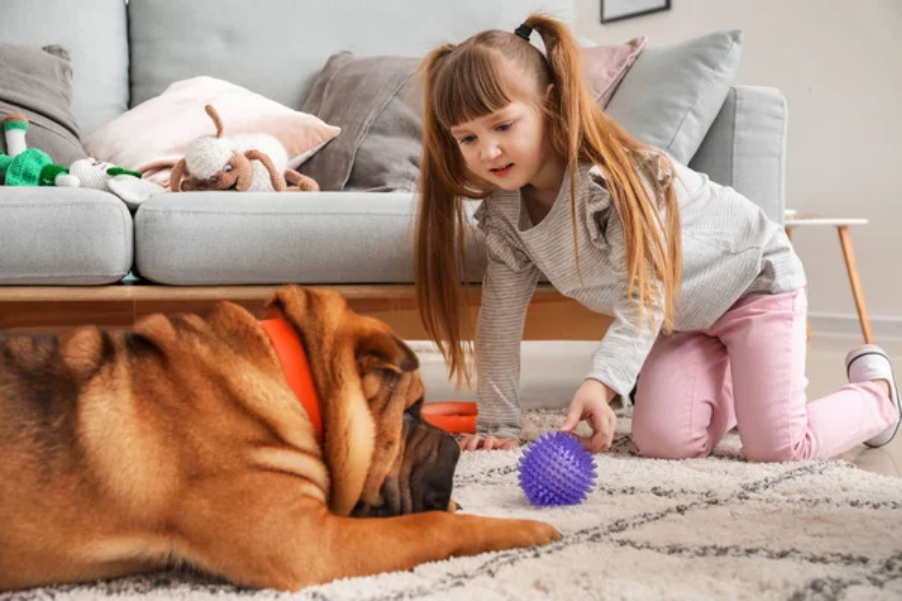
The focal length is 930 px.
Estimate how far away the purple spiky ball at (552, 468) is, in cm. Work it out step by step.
Opposite edges: (517, 468), (596, 468)
Real size: about 13.0 cm
Size in the image = 596 - 517 = 79 px
Depth = focal length * real size / size in the image = 930 * 13.0 / 79 = 153.0 cm
